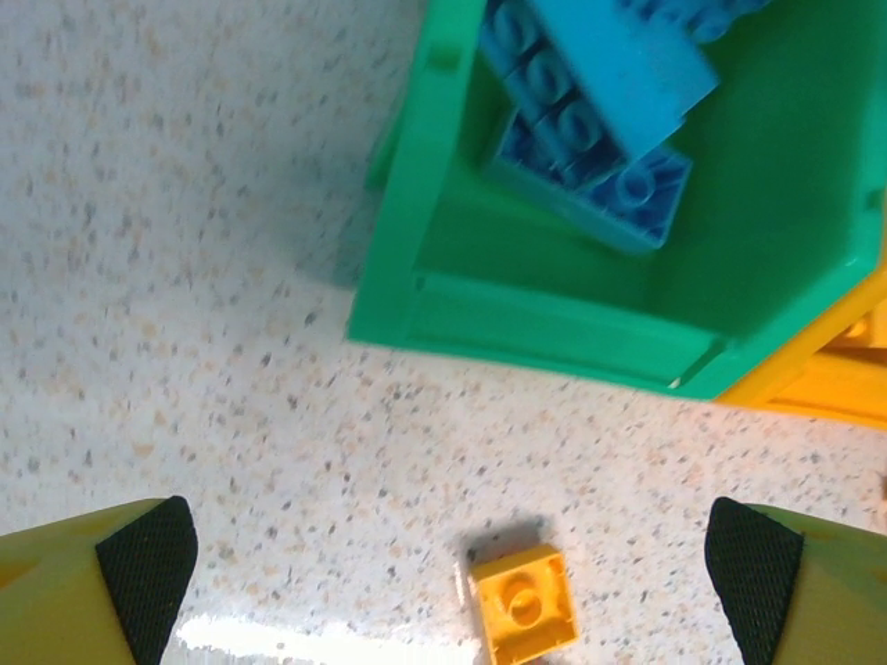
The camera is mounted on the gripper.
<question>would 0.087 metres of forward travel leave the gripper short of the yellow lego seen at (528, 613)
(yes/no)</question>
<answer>no</answer>
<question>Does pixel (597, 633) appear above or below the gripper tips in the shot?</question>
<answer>below</answer>
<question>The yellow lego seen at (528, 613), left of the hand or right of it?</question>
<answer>right</answer>
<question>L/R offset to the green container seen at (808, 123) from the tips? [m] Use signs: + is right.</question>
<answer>0.097</answer>
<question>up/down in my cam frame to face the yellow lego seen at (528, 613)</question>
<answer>down</answer>
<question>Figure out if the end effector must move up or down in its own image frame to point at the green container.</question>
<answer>up</answer>
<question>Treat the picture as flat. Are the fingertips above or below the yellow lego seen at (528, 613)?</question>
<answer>above</answer>
